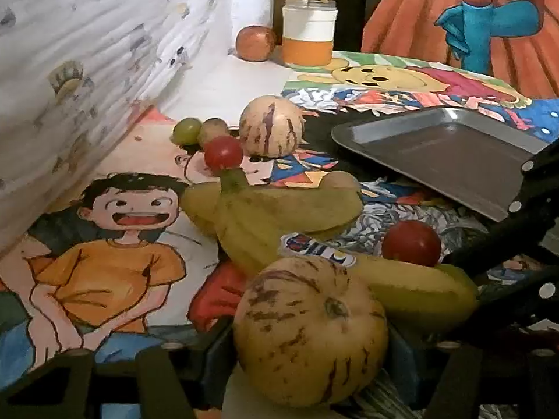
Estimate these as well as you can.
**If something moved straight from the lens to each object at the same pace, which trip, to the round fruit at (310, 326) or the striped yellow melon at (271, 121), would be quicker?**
the round fruit

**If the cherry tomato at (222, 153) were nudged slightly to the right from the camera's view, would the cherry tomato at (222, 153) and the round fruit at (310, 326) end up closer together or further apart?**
closer together

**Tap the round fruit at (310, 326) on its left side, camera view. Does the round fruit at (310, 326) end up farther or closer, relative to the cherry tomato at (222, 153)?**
farther

